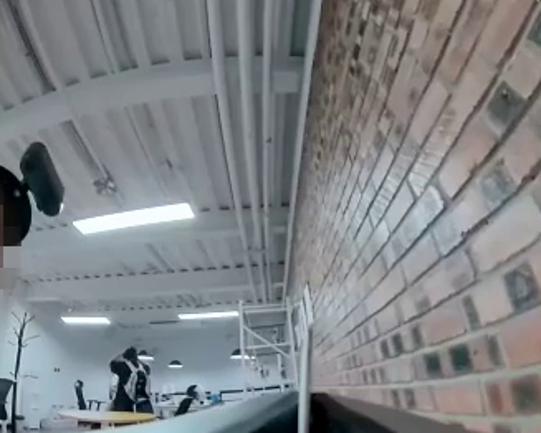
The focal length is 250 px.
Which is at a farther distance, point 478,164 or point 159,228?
point 159,228

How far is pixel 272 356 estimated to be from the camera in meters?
2.952

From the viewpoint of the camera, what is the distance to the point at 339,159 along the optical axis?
0.868m

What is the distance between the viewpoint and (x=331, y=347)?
3.426 ft

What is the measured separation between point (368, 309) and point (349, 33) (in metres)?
0.845

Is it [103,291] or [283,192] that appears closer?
[283,192]

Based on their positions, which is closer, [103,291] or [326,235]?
[326,235]

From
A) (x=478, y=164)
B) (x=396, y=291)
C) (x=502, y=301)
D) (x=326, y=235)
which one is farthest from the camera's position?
(x=326, y=235)

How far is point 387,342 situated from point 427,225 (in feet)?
1.050

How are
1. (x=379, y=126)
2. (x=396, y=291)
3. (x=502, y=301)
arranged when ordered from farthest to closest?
1. (x=379, y=126)
2. (x=396, y=291)
3. (x=502, y=301)

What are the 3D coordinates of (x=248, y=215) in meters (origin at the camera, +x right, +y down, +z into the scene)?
(-0.231, -0.011, 2.702)

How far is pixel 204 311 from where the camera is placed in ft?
14.834

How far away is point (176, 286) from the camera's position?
4.155m

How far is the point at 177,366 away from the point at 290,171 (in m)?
4.233

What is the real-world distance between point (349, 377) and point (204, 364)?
4.455 meters

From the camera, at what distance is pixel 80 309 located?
4541 millimetres

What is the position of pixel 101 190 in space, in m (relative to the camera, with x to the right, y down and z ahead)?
(-1.389, -0.249, 1.938)

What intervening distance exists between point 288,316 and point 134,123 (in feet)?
8.382

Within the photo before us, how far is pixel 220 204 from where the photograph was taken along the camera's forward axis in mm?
3022

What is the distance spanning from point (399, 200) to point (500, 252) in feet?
0.851

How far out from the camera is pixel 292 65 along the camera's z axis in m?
1.634

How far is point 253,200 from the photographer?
2.334m

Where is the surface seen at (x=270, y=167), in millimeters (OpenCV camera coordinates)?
(-3, -396, 2053)
